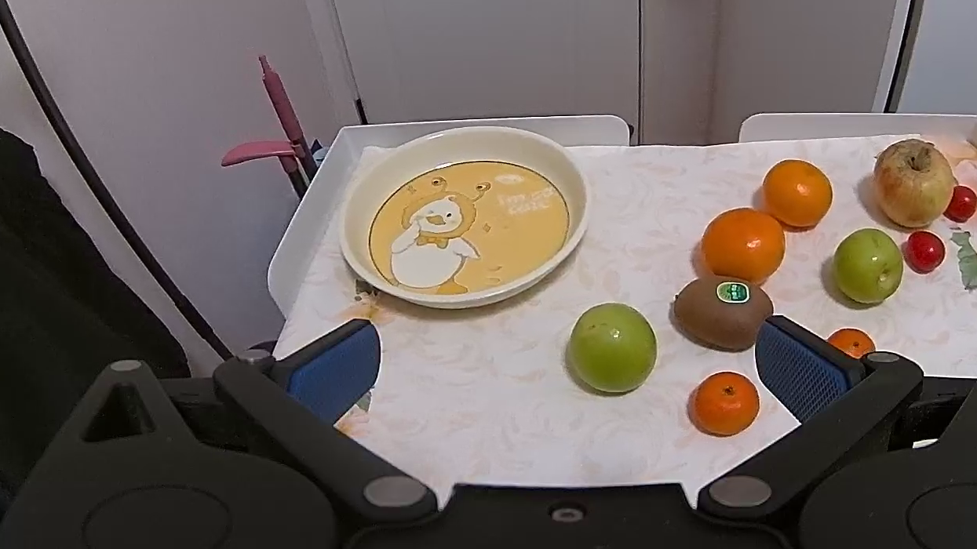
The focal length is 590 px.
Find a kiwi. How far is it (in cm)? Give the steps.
Location: (723, 312)
Opposite edges: (713, 348), (728, 279)
Apparent size = √((728 − 713)² + (348 − 279)²) = 71 px
Actual size ≈ 4.7 cm
Depth = focal length × actual size ÷ apparent size = 590 × 4.7 ÷ 71 = 39.1 cm
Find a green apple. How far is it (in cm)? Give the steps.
Location: (611, 347)
Opposite edges: (598, 393), (627, 305)
Apparent size = √((627 − 598)² + (393 − 305)²) = 93 px
Actual size ≈ 5.7 cm
Depth = focal length × actual size ÷ apparent size = 590 × 5.7 ÷ 93 = 36.2 cm
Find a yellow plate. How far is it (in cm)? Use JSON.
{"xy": [356, 212], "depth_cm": 45.9}
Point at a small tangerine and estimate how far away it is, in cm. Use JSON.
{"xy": [725, 402], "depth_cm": 31.7}
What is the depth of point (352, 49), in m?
1.43
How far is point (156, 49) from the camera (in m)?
0.78
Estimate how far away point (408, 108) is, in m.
1.55
